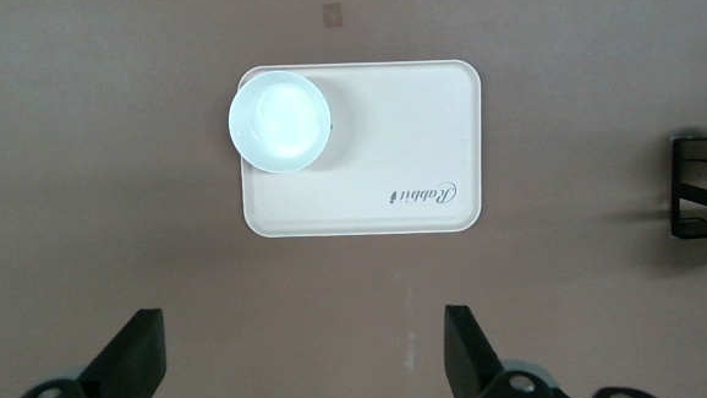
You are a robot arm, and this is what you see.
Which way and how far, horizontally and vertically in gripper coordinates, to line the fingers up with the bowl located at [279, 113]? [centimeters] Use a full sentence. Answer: Aligning the claw with the bowl located at [279, 113] in the gripper frame takes 6.1 cm left and 5.3 cm up.
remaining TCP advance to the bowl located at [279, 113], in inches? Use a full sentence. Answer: The along-axis distance from the fingertips to the bowl located at [279, 113] works out to 17.0 in.
